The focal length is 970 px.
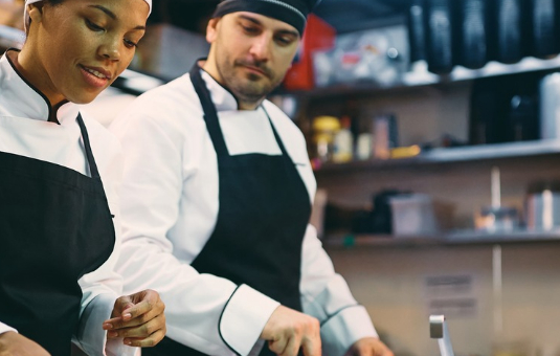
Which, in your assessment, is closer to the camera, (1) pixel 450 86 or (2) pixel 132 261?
(2) pixel 132 261

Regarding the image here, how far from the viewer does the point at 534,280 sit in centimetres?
447

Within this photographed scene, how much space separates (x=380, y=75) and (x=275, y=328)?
9.72 ft

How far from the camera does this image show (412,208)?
451 centimetres

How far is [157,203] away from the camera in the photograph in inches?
78.3

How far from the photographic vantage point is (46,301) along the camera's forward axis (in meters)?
1.52

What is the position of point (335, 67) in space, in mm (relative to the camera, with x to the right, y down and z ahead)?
(266, -534, 4762)

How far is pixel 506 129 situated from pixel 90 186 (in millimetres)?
3042

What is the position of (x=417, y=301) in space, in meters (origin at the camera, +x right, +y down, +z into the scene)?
(0.67, 0.60, 4.79)

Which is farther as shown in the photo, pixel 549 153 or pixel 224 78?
pixel 549 153

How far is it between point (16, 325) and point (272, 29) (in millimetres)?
1012

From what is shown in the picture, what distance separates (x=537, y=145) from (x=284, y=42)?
87.8 inches

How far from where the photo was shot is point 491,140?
173 inches

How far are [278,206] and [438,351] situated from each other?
2.64 metres

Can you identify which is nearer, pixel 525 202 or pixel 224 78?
pixel 224 78

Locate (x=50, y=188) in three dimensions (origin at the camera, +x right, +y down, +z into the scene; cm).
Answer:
(-37, 2, 156)

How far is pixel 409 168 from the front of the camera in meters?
4.86

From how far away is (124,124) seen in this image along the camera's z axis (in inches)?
83.5

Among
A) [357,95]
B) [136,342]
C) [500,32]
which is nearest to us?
[136,342]

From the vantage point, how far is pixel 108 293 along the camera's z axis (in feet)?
5.40

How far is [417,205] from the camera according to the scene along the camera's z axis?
4.50 metres

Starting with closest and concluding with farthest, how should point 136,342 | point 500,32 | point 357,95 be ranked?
point 136,342 → point 500,32 → point 357,95

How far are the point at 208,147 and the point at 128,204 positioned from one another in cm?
27
